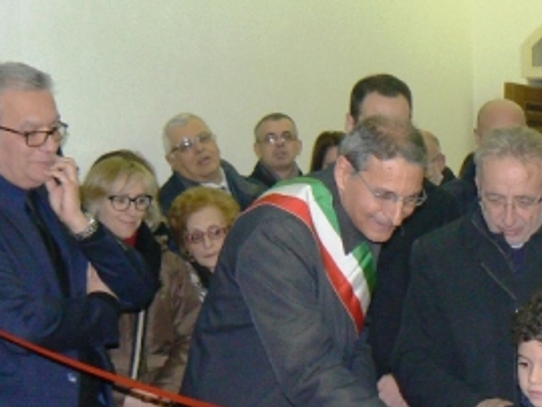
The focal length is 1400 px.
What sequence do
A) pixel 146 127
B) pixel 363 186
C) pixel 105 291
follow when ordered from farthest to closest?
pixel 146 127
pixel 105 291
pixel 363 186

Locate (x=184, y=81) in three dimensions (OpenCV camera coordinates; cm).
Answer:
(-36, -51, 599)

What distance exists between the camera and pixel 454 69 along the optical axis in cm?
1129

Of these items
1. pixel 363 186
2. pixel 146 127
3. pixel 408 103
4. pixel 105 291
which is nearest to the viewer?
pixel 363 186

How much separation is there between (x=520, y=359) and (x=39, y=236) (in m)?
1.20

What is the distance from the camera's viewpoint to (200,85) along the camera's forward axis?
6.17m

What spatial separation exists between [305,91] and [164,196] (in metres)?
2.31

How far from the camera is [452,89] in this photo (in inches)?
440

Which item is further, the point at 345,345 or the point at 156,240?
the point at 156,240

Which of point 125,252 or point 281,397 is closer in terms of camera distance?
point 281,397

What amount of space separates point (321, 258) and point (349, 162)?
0.22 metres

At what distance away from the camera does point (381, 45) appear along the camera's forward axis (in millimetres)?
9102

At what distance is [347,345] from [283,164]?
2.90 meters

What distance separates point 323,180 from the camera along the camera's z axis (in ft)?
10.2

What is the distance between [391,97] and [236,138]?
7.36 feet

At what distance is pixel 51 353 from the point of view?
320cm

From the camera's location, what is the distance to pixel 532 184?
11.1 feet

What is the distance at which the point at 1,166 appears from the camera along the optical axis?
11.0ft

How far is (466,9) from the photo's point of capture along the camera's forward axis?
1194cm

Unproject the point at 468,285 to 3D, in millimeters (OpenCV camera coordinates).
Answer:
(490, 203, 3463)

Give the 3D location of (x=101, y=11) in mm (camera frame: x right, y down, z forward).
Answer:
(-606, -693, 5191)

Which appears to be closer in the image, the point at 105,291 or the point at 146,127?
the point at 105,291

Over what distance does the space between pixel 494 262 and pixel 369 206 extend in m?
0.61
